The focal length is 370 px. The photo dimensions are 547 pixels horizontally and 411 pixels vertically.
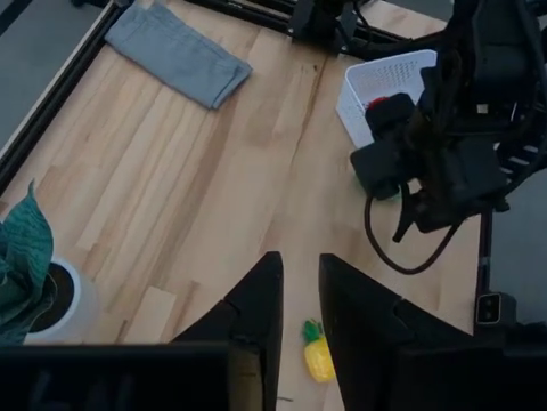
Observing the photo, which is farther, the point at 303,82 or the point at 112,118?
the point at 303,82

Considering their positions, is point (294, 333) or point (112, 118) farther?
point (112, 118)

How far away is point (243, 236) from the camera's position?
1.831 ft

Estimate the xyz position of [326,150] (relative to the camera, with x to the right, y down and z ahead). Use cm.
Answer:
(9.1, -9.6, 64.3)

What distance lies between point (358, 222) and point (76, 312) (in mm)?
418

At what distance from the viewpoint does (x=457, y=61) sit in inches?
11.99

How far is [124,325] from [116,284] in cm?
5.7

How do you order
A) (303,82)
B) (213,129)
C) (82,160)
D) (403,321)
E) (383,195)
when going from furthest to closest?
(303,82)
(213,129)
(82,160)
(383,195)
(403,321)

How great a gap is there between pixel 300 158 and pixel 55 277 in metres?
0.40

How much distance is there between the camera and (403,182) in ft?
1.43

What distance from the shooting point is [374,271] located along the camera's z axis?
1.861 ft

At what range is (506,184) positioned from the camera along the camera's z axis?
0.33 meters

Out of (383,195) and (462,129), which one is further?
(383,195)

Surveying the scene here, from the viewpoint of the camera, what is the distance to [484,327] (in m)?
0.53

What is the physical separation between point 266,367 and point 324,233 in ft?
1.72

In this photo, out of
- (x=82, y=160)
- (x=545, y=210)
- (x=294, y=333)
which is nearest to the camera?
(x=294, y=333)

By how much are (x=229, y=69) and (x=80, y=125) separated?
27.3cm

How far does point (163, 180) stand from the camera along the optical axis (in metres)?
0.57

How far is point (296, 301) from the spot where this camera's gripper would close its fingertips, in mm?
438

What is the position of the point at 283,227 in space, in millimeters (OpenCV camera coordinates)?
(15, 34, 574)

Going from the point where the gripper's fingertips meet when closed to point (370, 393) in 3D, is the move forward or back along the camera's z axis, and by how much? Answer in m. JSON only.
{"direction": "back", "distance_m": 0.041}

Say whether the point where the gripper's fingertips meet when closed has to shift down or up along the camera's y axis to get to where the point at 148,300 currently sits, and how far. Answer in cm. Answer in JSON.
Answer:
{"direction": "down", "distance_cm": 11.1}

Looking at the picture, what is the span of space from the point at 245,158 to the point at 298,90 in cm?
17.9

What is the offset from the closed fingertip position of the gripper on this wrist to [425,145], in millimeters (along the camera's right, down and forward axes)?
(144, -80, 263)

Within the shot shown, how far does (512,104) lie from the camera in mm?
325

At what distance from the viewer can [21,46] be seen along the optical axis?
1638 mm

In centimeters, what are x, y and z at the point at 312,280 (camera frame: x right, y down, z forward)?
(5.8, 11.1, 54.8)
